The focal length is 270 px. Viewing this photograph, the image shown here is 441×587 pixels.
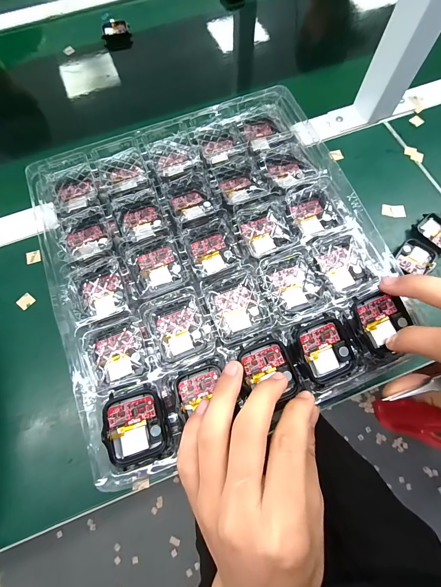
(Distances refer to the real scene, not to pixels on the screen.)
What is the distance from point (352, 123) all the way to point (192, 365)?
0.390 meters

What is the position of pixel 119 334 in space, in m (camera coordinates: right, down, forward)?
(-0.077, 0.031, 0.210)

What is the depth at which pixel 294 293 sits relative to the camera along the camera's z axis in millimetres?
231

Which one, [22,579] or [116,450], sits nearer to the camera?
[116,450]

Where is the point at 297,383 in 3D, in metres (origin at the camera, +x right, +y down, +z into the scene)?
(0.055, 0.065, 0.198)

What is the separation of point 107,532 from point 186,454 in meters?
0.923

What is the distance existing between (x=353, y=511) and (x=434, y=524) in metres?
0.793

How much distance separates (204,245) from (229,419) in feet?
0.475

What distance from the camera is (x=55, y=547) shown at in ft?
2.580

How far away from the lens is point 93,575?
2.537 ft

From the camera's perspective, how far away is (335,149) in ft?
1.208

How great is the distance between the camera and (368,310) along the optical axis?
0.207m

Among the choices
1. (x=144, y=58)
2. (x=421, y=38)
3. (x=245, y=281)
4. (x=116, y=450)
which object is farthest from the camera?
(x=144, y=58)

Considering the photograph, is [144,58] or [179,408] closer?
[179,408]

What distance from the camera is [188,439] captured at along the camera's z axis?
0.577 ft

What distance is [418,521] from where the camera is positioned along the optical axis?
35.5cm

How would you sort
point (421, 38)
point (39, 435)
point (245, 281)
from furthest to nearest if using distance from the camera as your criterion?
point (421, 38)
point (39, 435)
point (245, 281)

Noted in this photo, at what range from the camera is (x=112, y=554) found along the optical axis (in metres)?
0.788

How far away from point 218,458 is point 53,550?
100.8 cm

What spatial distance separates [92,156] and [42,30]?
945 mm

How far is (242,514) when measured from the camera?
0.472 feet

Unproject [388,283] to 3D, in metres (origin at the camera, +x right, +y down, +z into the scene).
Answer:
(0.116, -0.007, 0.189)

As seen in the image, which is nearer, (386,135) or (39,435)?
(39,435)
